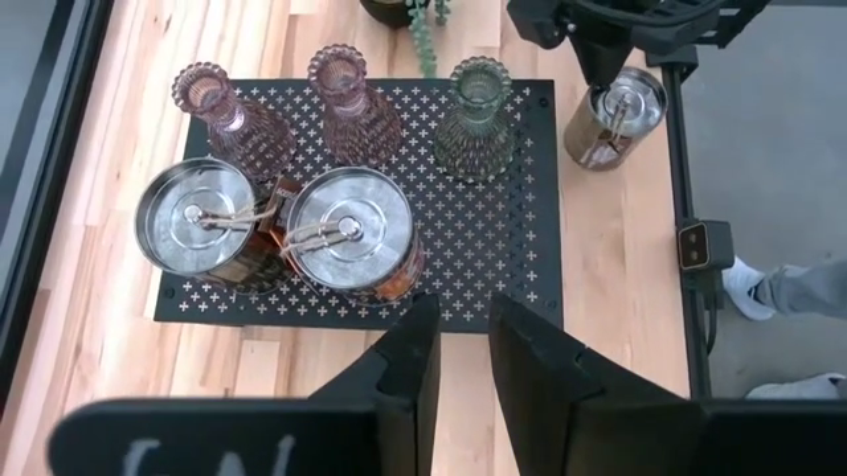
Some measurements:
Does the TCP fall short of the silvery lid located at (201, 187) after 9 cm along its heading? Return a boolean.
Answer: true
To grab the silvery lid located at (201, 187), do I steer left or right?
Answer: Looks like left.
